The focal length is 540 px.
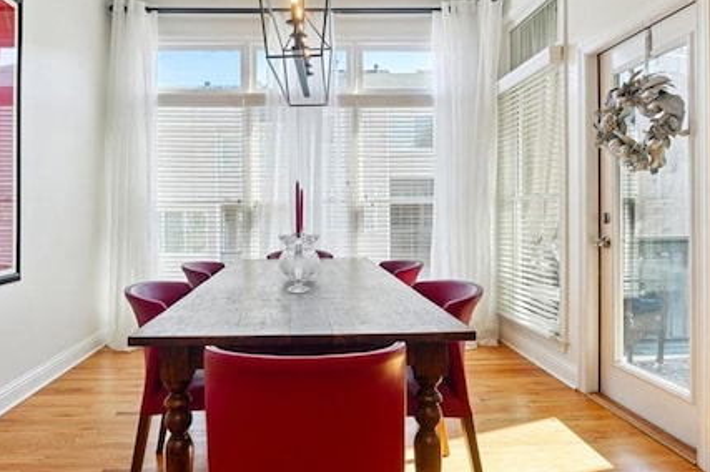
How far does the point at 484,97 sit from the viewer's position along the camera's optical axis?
462 cm

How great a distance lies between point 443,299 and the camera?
2.53 m

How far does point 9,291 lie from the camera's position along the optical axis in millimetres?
2975

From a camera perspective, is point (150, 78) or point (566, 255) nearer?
point (566, 255)

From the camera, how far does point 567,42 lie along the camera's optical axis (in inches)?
138

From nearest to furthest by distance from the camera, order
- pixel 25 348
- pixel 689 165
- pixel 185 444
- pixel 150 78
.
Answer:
pixel 185 444, pixel 689 165, pixel 25 348, pixel 150 78

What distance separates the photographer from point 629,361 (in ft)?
10.2

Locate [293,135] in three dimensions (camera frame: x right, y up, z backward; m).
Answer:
(-0.53, 0.86, -4.51)

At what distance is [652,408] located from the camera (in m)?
2.88

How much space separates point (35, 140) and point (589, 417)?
362 centimetres

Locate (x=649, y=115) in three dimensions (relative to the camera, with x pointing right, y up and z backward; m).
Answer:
(1.38, 0.57, -2.62)

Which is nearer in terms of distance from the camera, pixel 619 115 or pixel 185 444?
pixel 185 444

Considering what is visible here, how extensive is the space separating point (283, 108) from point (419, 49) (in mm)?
1352

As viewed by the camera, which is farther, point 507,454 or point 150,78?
point 150,78

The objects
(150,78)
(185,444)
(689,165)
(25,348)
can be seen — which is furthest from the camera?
(150,78)

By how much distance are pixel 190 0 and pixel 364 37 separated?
1.56 metres

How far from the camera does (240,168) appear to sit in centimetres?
465

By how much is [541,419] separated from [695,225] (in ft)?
4.07

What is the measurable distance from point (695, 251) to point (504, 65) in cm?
267

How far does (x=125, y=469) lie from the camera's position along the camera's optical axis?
231 centimetres

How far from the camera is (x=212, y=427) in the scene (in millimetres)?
1281

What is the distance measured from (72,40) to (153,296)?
2.48 m

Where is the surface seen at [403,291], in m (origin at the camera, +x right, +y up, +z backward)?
(0.19, -0.22, -2.17)
